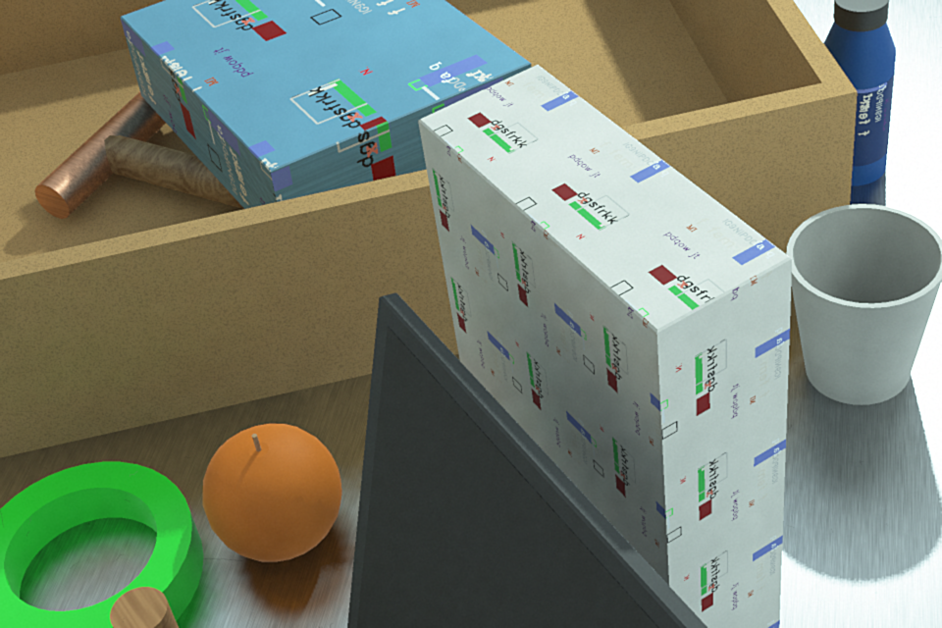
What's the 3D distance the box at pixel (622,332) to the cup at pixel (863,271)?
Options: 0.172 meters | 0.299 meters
0.299 meters
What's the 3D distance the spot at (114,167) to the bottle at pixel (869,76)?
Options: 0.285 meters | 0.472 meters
0.472 meters
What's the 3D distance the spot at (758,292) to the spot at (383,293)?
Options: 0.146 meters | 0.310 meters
0.310 meters
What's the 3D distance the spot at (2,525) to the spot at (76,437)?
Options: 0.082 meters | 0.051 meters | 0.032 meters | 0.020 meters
0.082 meters
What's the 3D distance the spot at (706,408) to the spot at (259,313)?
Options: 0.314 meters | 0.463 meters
0.314 meters
